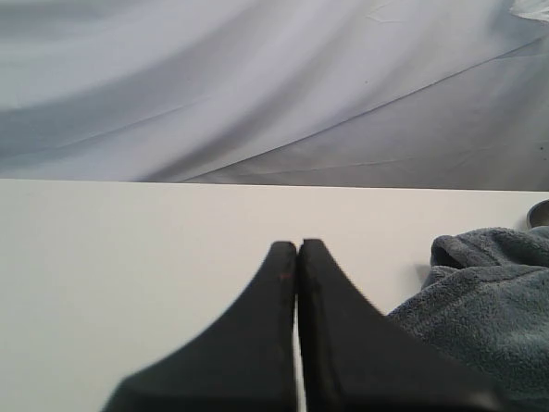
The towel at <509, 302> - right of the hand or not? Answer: yep
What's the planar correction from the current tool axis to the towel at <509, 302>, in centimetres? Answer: 10.3 cm right, 6.8 cm down
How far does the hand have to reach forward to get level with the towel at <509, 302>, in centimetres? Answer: about 8.7 cm
